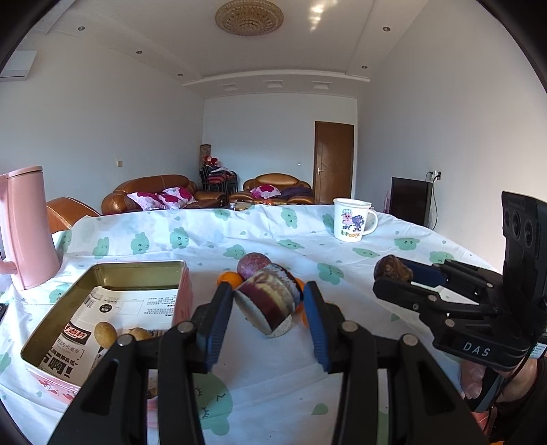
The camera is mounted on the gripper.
Is the spot at <108, 116> or the open pink tin located at <102, 308> the nearer one?
1. the spot at <108, 116>
2. the open pink tin located at <102, 308>
2
So how far is the open pink tin located at <102, 308> from the spot at <316, 114>?
1. 4.84 meters
2. 2.98 meters
1
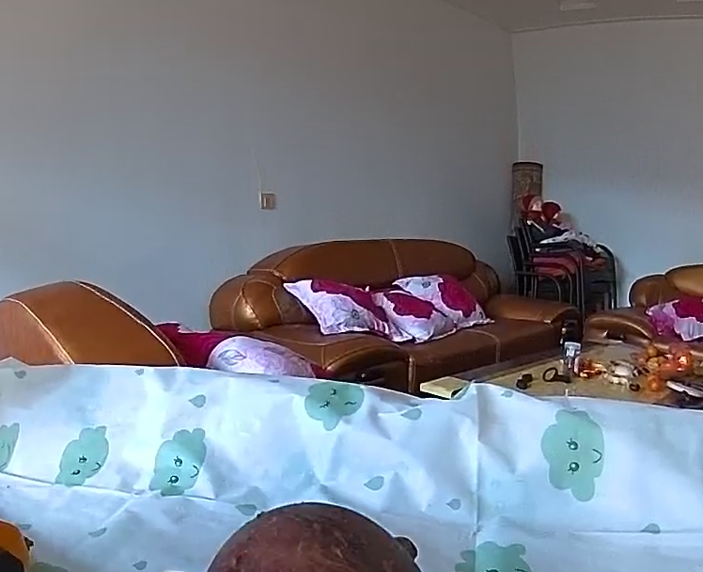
Is the spot at <396, 414> or the spot at <557, 186> the nearer one?
1. the spot at <557, 186>
2. the spot at <396, 414>
2
So how far is the spot at <396, 414> from the spot at <652, 156>?
1. 4.36 meters
2. 12.29 meters
3. 7.32 meters
1
